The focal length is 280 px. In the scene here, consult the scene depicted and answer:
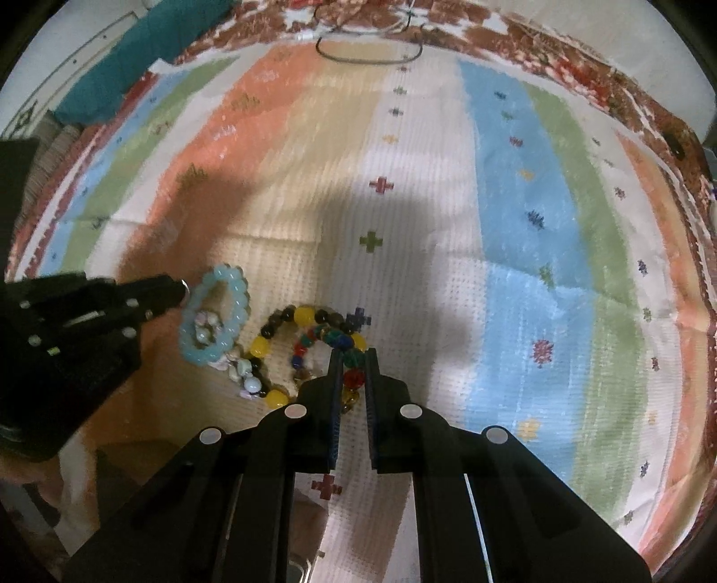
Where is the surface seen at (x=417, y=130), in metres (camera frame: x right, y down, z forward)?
(0.060, -0.163, 0.238)

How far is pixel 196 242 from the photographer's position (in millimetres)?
202

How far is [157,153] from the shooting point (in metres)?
0.245

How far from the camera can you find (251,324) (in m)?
0.181

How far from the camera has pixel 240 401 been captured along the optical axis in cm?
16.2

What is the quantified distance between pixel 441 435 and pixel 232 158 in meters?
0.281

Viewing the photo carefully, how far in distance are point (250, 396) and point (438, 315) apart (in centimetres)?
13.4

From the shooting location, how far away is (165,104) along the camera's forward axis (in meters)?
0.295

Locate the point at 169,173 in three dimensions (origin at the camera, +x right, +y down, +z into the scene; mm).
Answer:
(-205, -130, 228)

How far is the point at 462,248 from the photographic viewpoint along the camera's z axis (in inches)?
7.47

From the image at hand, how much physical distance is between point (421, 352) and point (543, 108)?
0.413 metres

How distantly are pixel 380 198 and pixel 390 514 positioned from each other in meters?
0.227

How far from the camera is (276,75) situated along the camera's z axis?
0.284m

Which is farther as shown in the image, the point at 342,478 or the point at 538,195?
the point at 538,195

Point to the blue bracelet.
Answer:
(215, 319)

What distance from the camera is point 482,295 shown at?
0.177 meters

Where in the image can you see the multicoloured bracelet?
[352,359]

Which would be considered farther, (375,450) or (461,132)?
(461,132)

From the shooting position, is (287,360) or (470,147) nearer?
(287,360)
